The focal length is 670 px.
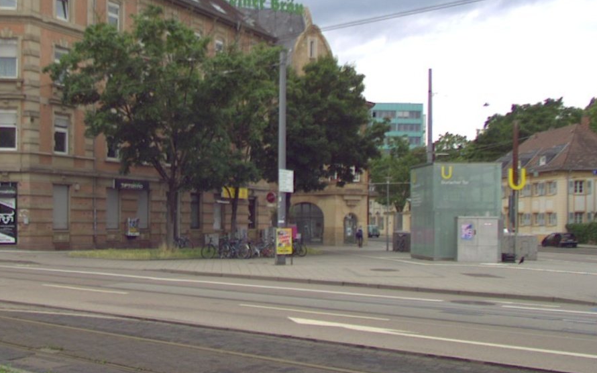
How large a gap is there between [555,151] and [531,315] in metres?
70.6

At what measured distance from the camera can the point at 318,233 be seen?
6830 cm

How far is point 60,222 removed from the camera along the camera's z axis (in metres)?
33.9

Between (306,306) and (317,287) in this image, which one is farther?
(317,287)

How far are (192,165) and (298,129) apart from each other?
8.17 metres

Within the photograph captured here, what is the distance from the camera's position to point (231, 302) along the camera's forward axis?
1357 cm

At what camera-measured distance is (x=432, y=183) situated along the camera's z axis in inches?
1186

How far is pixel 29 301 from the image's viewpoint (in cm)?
1234

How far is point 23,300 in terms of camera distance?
12582mm

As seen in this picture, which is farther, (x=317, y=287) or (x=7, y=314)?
(x=317, y=287)

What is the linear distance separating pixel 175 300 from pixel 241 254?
17.0m

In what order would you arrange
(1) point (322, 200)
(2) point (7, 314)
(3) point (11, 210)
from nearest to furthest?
(2) point (7, 314), (3) point (11, 210), (1) point (322, 200)

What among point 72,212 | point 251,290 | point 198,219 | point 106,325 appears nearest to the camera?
point 106,325

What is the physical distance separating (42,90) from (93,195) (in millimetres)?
6284

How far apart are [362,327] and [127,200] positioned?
29994 mm

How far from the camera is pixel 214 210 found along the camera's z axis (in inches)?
1826

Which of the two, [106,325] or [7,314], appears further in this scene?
[7,314]

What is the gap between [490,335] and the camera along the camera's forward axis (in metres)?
10.0

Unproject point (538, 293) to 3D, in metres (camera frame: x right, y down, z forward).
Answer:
(5.40, 2.42, 16.70)

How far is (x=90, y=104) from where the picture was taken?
99.0ft

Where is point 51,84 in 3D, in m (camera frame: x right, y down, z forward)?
(-12.81, -5.24, 33.45)

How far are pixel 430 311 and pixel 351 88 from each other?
28.2m

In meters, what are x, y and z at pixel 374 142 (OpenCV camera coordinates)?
(4.64, -2.68, 44.33)
